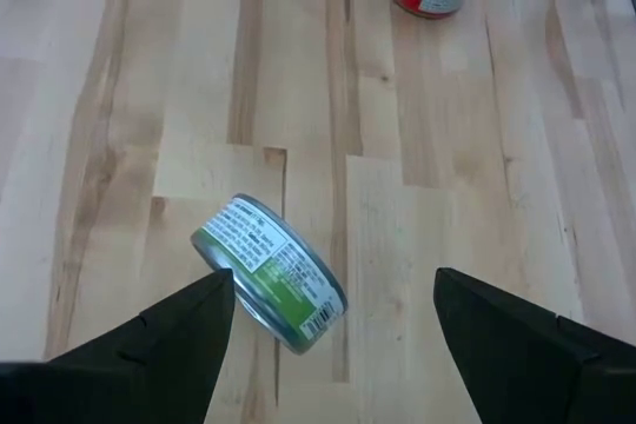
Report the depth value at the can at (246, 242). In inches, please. 6.6 inches
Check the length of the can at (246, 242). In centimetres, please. 7.6 centimetres
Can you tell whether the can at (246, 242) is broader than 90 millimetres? no
